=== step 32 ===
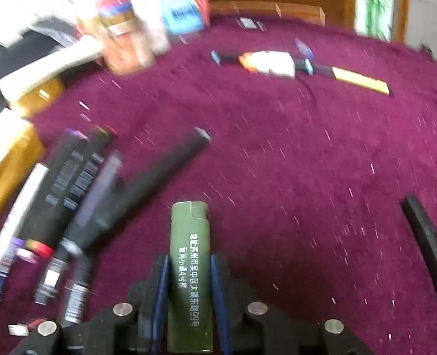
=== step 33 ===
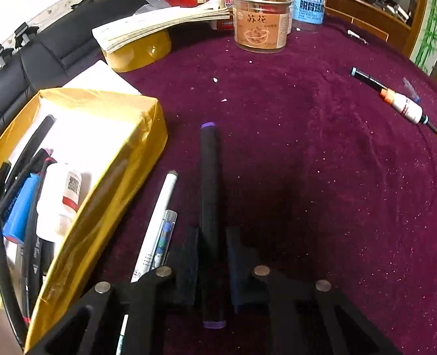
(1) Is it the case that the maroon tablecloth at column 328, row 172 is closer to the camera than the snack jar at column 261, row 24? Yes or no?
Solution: Yes
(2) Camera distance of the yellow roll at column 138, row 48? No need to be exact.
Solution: The picture puts the yellow roll at column 138, row 48 at a depth of 8 inches.
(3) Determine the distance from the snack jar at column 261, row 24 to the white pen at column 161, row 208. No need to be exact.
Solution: Between the snack jar at column 261, row 24 and the white pen at column 161, row 208, the distance is 10 inches.
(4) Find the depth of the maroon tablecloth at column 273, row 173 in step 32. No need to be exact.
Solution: Looking through the camera, the maroon tablecloth at column 273, row 173 in step 32 is about 7 inches away.
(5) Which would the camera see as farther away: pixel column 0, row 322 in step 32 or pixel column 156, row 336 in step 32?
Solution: When pixel column 0, row 322 in step 32 and pixel column 156, row 336 in step 32 are compared by camera distance, the farther is pixel column 0, row 322 in step 32.
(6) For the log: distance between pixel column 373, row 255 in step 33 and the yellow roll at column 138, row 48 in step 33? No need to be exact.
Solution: Between pixel column 373, row 255 in step 33 and the yellow roll at column 138, row 48 in step 33, the distance is 13 inches.
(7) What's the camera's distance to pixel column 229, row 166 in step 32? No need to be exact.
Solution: The z-distance from the camera to pixel column 229, row 166 in step 32 is 8 inches.
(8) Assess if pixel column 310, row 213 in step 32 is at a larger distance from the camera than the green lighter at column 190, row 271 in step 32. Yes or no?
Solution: Yes
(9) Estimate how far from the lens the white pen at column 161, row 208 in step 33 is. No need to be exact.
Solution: Relative to the camera, the white pen at column 161, row 208 in step 33 sits at a depth of 5 inches.
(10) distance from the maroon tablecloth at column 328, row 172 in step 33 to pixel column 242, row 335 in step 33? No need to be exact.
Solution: Measured point to point, the maroon tablecloth at column 328, row 172 in step 33 and pixel column 242, row 335 in step 33 are 5 inches apart.
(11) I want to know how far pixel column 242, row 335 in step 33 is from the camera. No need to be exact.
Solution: The camera's distance to pixel column 242, row 335 in step 33 comes out to 4 inches.
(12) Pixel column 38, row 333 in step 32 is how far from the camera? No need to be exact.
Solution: The camera's distance to pixel column 38, row 333 in step 32 comes out to 2 inches.
